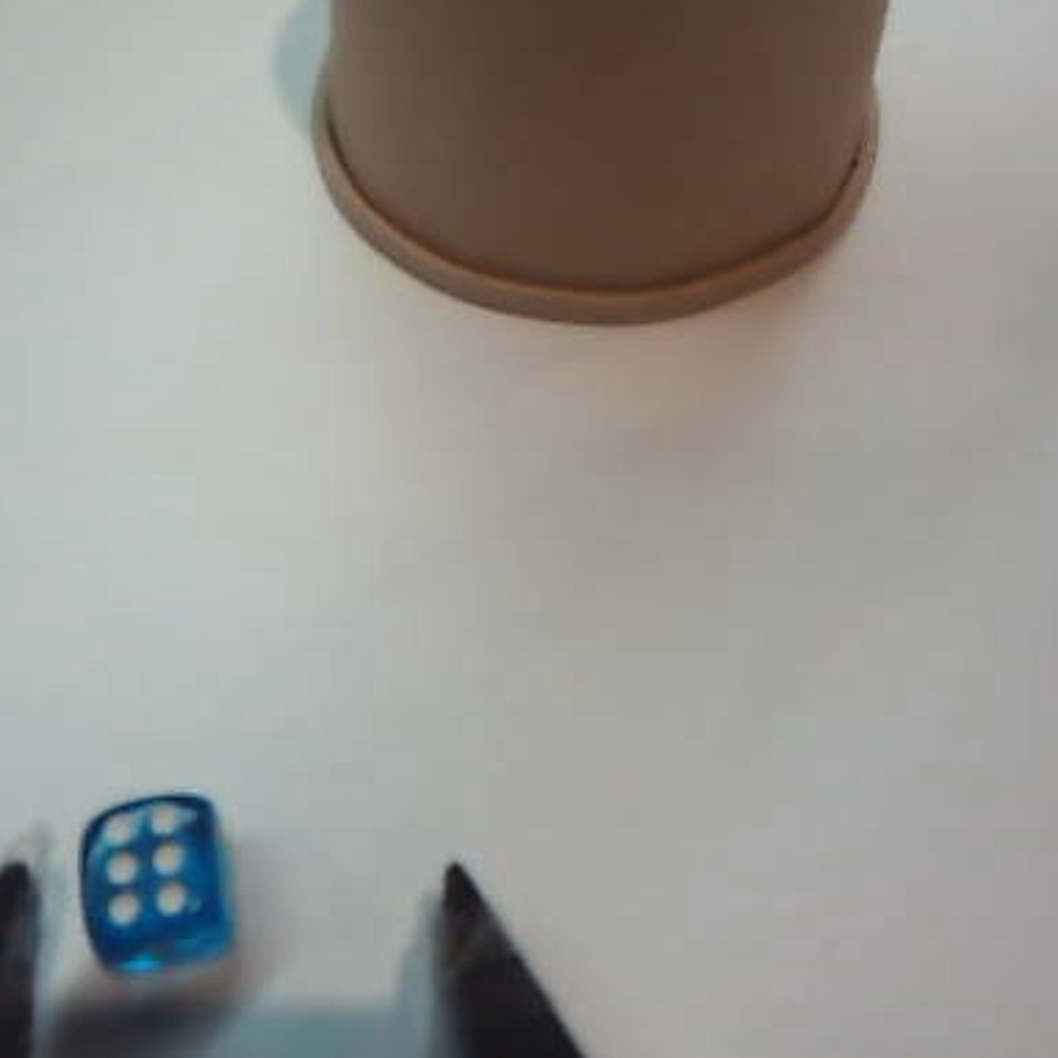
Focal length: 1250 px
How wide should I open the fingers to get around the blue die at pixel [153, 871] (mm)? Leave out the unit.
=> 12
